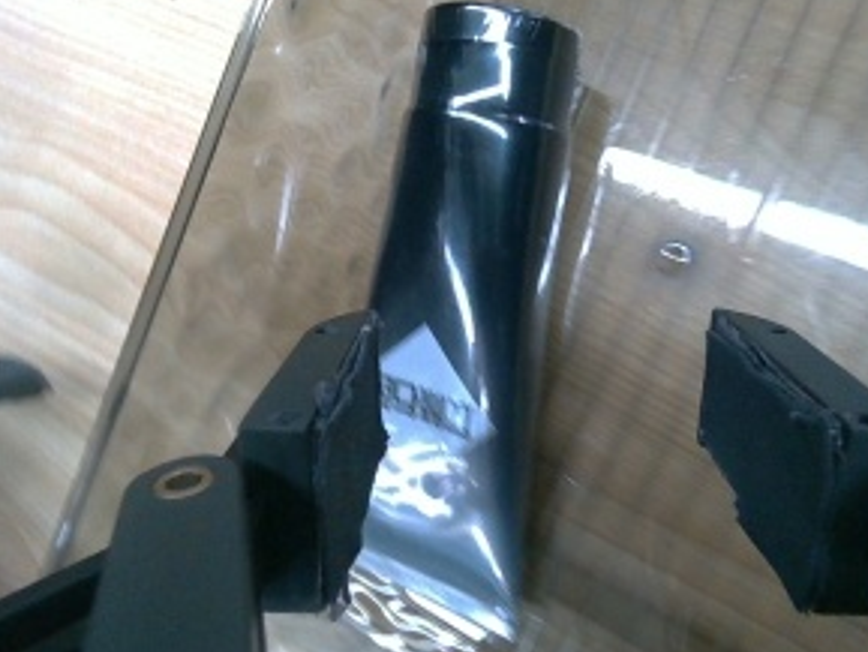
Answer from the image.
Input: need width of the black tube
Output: 3.9 cm.
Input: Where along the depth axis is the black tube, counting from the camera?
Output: 14.5 cm.
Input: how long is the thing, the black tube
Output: 14.1 cm.
